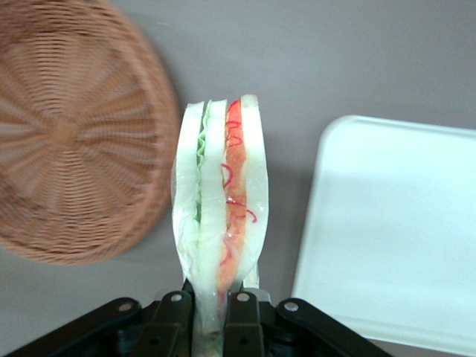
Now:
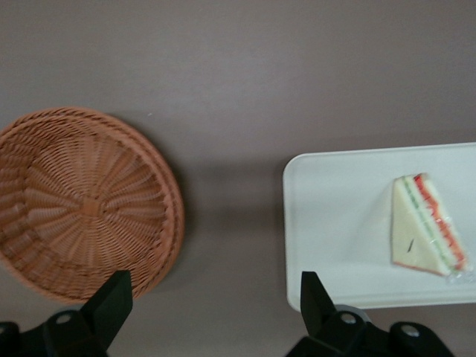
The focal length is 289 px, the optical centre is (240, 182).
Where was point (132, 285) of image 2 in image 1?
[96, 244]
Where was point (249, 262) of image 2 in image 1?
hidden
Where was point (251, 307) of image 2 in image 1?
hidden
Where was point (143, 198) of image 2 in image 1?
[132, 135]
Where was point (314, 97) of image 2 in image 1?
[391, 39]
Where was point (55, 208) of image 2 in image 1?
[19, 125]
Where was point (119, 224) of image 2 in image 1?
[95, 163]
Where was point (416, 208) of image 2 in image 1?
out of view
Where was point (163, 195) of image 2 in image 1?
[157, 135]
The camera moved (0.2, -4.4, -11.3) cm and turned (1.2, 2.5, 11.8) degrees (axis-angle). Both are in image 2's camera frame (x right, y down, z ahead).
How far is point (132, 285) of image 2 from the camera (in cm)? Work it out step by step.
Same point in image 1: (96, 244)
Lens distortion: small
Corrected for the turn = (96, 244) rotated by (-1.2, -2.5, -11.8) degrees = (96, 282)
Shift in x = 96 − 132 = -36 px
Pixels from centre = 96 − 240 = -144 px
Depth = (focal length × move right − pixels from centre × move ahead) / shift = (289 × 0.2 − (-144) × (-11.3)) / (-36) = (57.8 − 1627.2) / (-36) = -1569.4 / (-36) = 43.6 cm
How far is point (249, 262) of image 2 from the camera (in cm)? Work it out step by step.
Same point in image 1: hidden, so can't triangulate
Estimated depth ≈ 47.1 cm
